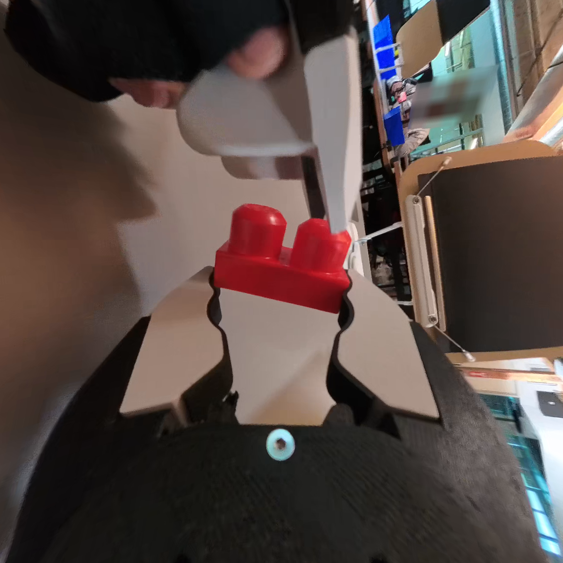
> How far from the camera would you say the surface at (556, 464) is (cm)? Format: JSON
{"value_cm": 458.7}
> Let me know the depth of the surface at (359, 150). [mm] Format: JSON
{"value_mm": 82}
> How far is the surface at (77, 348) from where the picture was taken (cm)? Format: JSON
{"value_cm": 11.3}
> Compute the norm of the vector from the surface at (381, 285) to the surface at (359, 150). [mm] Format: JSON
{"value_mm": 5020}
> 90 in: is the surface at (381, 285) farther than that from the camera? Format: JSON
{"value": true}
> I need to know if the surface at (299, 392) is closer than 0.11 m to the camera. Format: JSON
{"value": false}
